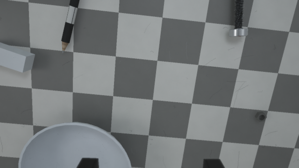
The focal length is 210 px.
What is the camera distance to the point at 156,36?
285 mm

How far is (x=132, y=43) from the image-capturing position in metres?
0.287

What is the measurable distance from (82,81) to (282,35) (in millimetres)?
283

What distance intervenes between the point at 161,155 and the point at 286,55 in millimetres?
233

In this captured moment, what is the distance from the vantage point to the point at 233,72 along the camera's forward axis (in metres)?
0.300

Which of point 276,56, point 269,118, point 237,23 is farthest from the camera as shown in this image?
point 269,118

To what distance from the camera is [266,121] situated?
32.1cm

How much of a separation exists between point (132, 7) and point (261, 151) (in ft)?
0.956

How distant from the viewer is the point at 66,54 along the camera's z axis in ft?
0.949

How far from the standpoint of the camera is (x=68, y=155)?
1.066ft

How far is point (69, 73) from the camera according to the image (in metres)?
0.296

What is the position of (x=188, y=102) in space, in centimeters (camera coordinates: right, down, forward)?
(5.7, 2.8, 31.1)

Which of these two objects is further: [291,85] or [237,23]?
[291,85]

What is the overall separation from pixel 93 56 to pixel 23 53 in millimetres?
88

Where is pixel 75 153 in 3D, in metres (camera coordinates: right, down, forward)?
(-0.113, 0.107, 0.324)

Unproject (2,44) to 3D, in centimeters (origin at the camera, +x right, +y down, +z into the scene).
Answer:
(-19.3, -5.2, 27.8)

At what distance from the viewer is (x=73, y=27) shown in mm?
280

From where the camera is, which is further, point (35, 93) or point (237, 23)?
point (35, 93)

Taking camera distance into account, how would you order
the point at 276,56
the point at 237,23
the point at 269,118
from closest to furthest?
the point at 237,23, the point at 276,56, the point at 269,118

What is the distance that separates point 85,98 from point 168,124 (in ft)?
0.420

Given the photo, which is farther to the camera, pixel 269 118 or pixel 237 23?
pixel 269 118

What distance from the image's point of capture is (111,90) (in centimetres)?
30.4

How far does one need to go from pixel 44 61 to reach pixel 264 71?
307 mm
